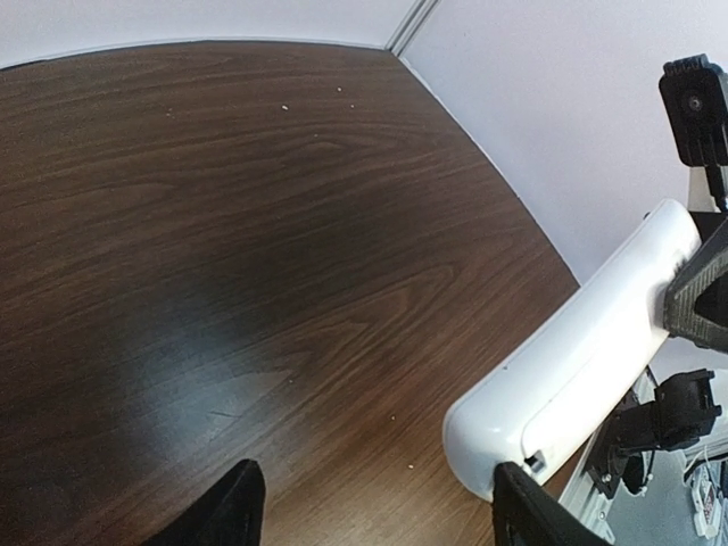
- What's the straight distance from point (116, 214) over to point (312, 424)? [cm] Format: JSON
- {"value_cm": 22.4}
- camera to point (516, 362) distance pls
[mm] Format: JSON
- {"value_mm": 104}
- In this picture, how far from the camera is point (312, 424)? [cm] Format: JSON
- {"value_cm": 26.0}
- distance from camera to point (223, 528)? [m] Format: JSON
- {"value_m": 0.067}
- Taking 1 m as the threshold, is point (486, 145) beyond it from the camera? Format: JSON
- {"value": false}
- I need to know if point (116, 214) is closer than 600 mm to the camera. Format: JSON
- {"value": true}
